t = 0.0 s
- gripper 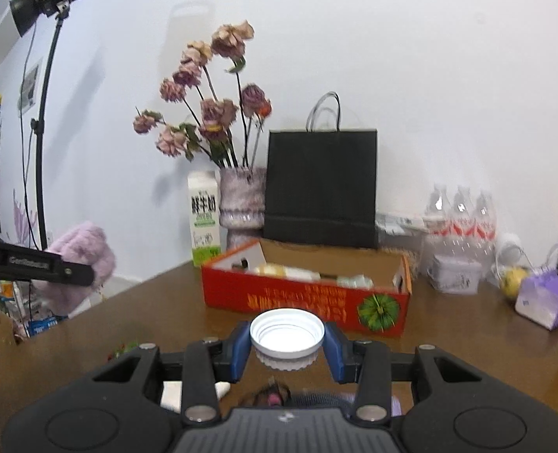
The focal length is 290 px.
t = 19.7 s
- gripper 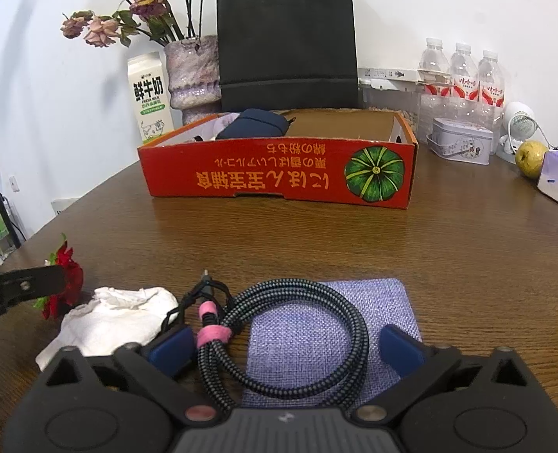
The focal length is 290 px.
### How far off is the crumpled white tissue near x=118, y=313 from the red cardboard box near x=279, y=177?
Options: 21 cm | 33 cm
21 cm

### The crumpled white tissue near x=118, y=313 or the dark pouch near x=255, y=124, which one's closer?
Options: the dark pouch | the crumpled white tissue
the crumpled white tissue

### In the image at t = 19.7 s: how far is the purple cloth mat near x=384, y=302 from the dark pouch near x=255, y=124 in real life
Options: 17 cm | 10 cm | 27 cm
27 cm

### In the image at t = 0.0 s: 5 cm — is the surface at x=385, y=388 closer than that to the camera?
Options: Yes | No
No

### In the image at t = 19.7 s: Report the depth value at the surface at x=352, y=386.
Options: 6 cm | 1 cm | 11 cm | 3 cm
11 cm

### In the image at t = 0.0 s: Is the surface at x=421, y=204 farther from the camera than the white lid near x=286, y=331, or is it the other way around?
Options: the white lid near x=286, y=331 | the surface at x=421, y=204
the surface at x=421, y=204

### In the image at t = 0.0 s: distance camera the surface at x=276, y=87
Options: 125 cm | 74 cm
74 cm

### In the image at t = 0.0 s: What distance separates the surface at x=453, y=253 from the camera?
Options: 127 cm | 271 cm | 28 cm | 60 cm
60 cm

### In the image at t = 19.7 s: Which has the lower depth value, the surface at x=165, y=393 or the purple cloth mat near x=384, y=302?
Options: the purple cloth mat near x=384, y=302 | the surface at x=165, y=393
the surface at x=165, y=393

